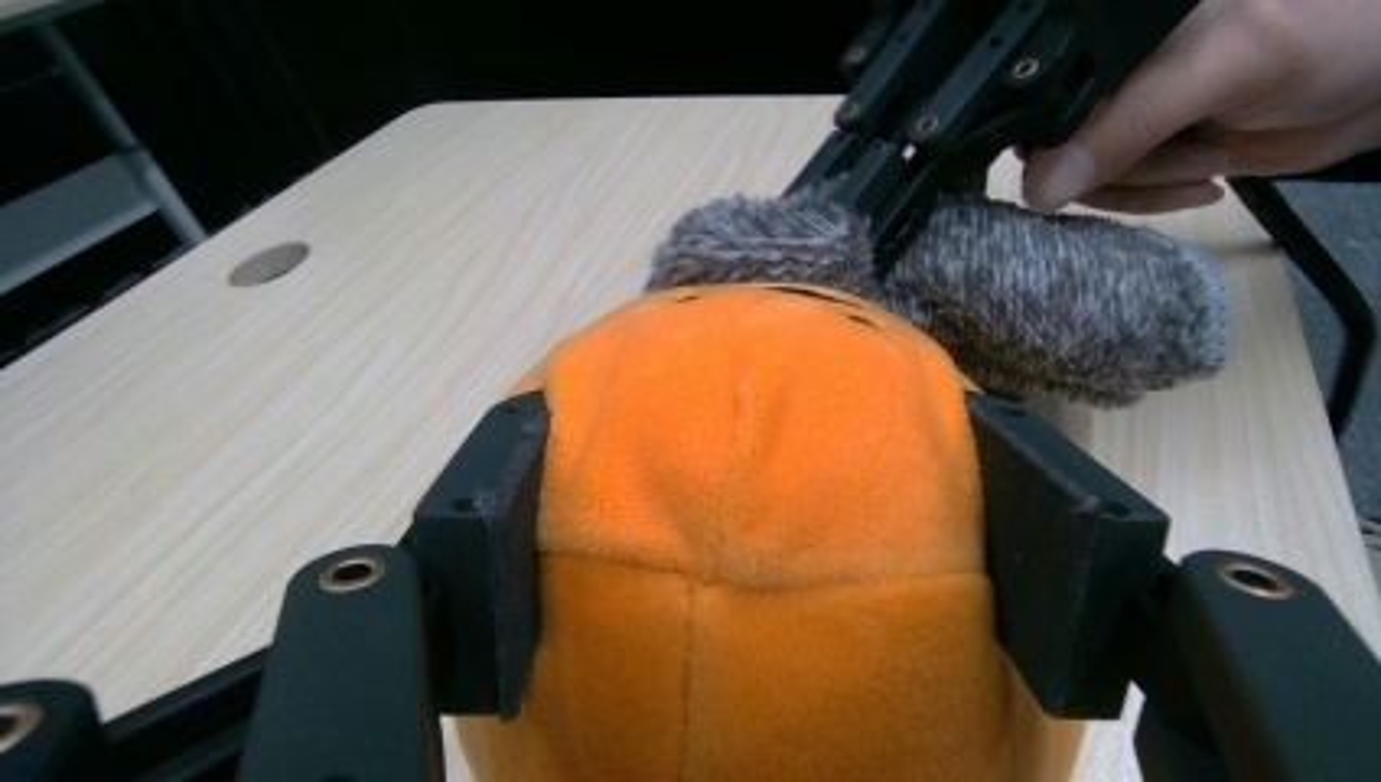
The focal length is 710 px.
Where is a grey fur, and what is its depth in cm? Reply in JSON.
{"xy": [1047, 301], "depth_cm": 16.2}
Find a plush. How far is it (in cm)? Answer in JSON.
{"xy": [750, 474], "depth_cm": 8.2}
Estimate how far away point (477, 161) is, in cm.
50.0
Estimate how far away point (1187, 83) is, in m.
0.167
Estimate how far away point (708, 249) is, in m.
0.159
